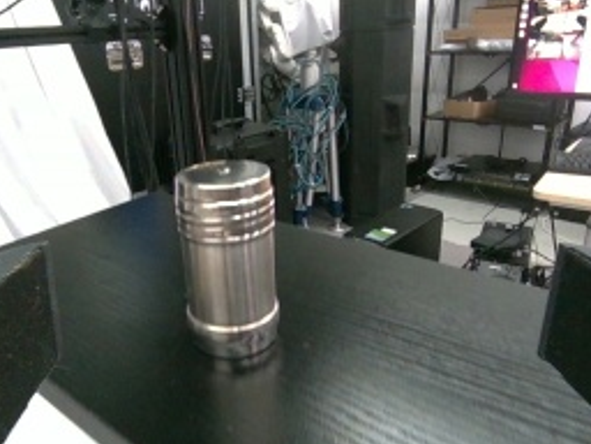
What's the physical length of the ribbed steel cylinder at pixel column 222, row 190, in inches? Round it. 3in
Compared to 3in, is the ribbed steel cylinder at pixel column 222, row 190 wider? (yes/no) no
